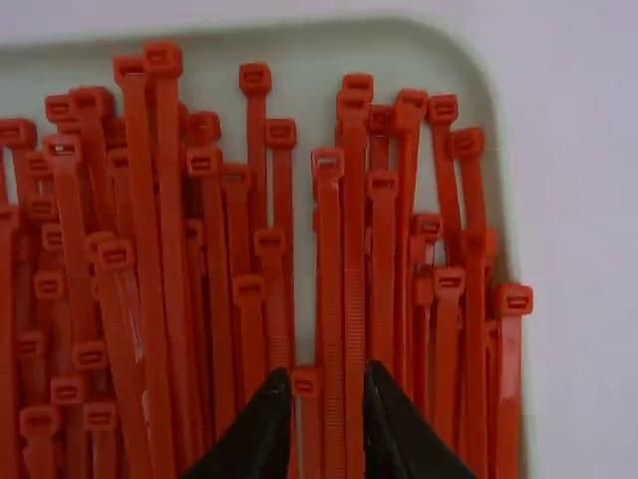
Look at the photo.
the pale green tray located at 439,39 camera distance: 11.8 cm.
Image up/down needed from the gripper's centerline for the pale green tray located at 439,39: Up.
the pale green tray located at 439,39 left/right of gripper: Right.
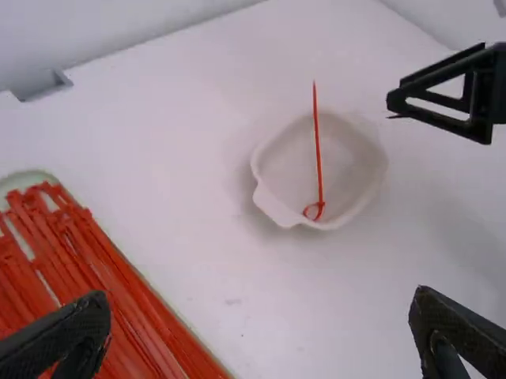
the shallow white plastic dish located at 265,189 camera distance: 34.6 cm.
